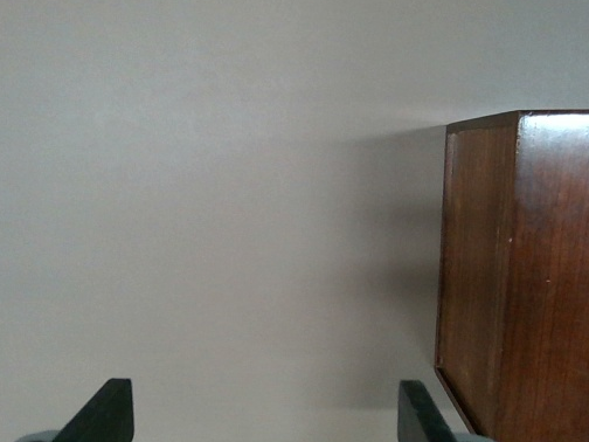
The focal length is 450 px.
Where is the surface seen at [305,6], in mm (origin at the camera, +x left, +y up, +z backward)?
(-14, 271, -578)

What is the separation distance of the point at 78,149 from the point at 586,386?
0.650 m

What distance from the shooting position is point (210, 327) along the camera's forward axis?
0.644 m

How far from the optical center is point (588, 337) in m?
0.411

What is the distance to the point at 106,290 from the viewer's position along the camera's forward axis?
25.22 inches

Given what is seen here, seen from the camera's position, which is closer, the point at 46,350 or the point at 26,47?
the point at 26,47

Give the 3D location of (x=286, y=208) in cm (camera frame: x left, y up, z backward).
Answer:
(1.0, 1.6, -61.6)

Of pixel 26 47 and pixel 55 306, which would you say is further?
pixel 55 306

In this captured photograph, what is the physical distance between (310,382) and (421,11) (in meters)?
0.524

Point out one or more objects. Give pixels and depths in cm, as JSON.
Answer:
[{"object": "box", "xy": [572, 288], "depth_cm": 40.5}]

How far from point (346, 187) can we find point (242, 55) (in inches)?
8.59

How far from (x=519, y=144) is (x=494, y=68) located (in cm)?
23.8

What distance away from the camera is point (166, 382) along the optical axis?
65.9 centimetres

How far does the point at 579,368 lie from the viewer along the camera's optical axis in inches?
16.38

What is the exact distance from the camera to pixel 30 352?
657mm

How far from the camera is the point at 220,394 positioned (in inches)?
25.96

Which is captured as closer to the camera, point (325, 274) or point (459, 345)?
point (459, 345)

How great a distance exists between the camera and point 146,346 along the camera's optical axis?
651 mm
